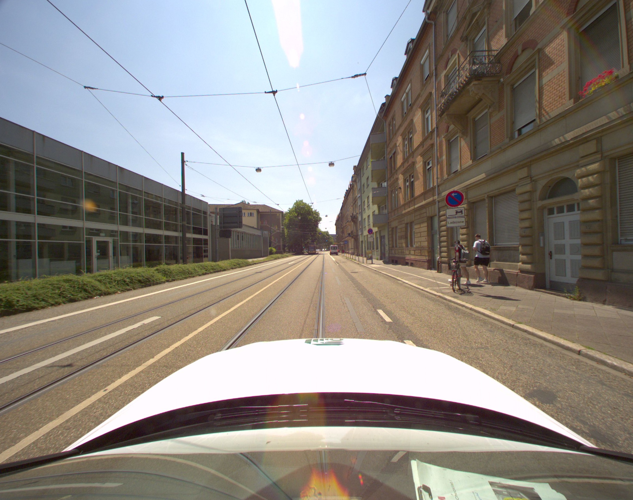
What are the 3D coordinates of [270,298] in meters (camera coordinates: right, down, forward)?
(-1.59, 1.55, 7.44)

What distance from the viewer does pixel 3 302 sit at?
611 cm

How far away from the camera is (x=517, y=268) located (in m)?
8.06

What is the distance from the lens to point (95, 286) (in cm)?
857

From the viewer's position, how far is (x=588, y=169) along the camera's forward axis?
19.0 feet

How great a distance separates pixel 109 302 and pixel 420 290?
33.9 feet

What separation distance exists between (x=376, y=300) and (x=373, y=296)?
1.77 ft

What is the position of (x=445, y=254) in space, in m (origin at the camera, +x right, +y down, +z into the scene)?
(6.72, 0.32, 12.77)

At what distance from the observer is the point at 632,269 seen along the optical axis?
5148 mm

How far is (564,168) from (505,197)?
2484 millimetres

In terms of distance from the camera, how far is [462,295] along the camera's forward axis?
7.13m

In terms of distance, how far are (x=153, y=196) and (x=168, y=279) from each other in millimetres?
12236

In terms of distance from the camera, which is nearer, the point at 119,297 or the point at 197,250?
the point at 119,297

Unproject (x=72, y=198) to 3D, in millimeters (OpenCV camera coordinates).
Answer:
(-20697, -4103, 19729)

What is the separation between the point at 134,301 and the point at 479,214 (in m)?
13.5

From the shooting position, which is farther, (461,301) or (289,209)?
(289,209)

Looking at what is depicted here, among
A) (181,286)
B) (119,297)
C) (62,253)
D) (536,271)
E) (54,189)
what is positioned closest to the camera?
(536,271)

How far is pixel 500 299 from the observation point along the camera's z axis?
6.55m

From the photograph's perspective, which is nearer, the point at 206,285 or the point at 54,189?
the point at 206,285

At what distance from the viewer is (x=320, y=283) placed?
10934 mm

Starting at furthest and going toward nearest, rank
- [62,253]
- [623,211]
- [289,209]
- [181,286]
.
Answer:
[289,209]
[62,253]
[181,286]
[623,211]

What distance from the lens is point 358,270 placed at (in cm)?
1716

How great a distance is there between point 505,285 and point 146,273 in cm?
1500
